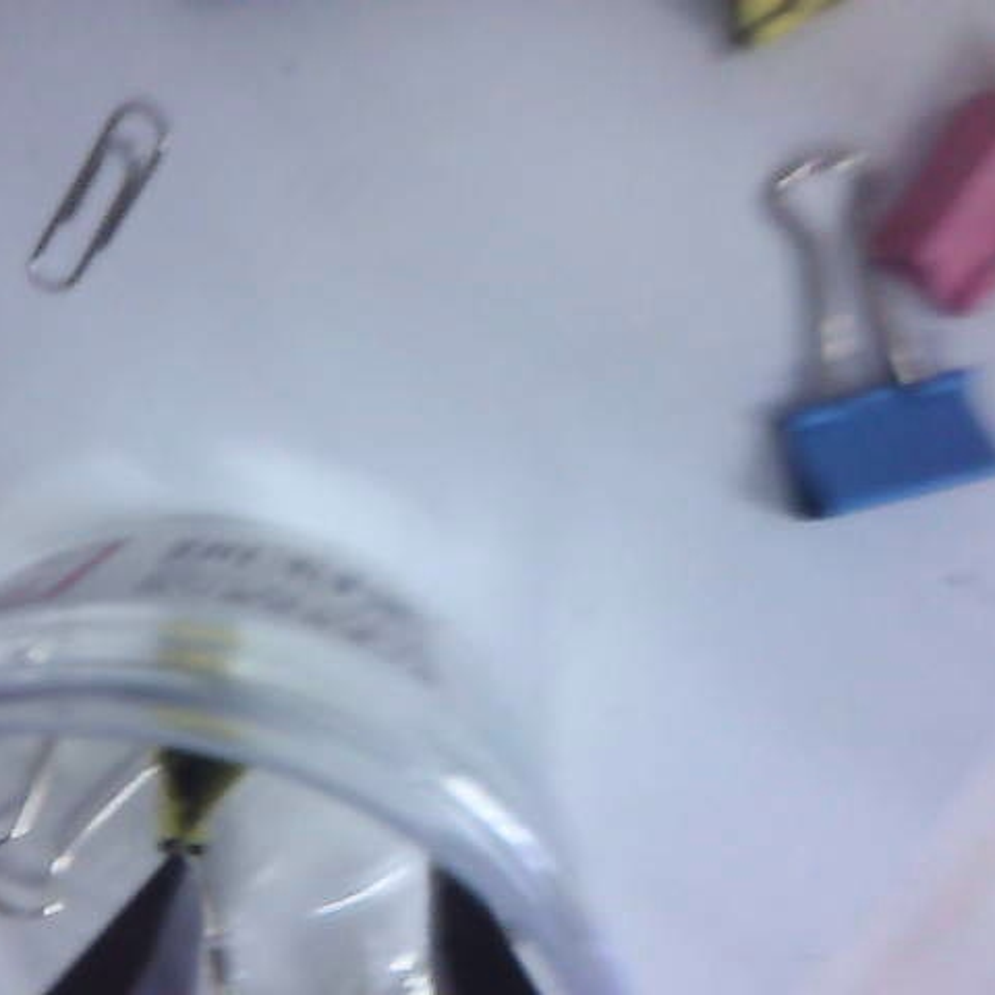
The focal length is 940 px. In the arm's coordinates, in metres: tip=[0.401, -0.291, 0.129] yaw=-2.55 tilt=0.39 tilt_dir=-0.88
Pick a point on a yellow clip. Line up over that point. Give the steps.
Yellow clip: at (195, 799)
Where the gripper would land: (351, 742)
Offset right in the image: about -0.023 m
Offset up in the image: about -0.010 m
Image right, in the arm's axes = (cos(yaw), sin(yaw)) = (cos(-2.55), sin(-2.55)) = (-0.830, -0.558)
Image up, in the arm's axes = (-sin(yaw), cos(yaw)) = (0.558, -0.830)
Move = offset right * image right + offset up * image up = -0.023 * (-0.830, -0.558) + (-0.010) * (0.558, -0.830) = (0.014, 0.021) m
Target = tip + move = (0.401, -0.291) + (0.014, 0.021) = (0.415, -0.270) m
Distance to move = sqrt(0.014^2 + 0.021^2) = 0.025 m
Lined up to begin with (within 0.02 m)? 0.025 >= 0.02, so no
